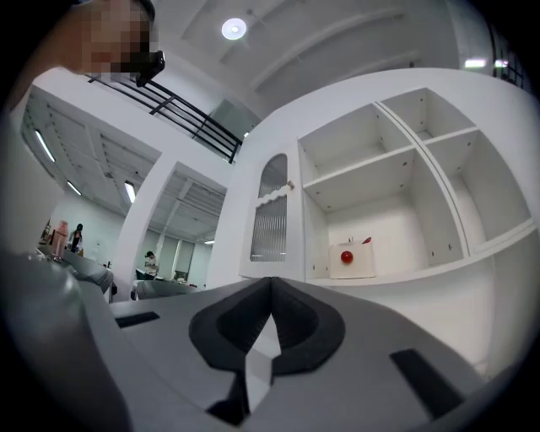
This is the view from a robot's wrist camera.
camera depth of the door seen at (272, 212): 0.50 m
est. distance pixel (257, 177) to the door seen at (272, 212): 0.29 m
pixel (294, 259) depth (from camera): 0.35 m
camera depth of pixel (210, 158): 1.69 m
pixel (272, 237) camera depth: 0.45 m
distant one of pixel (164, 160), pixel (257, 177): pixel (164, 160)
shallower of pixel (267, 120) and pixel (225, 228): pixel (225, 228)
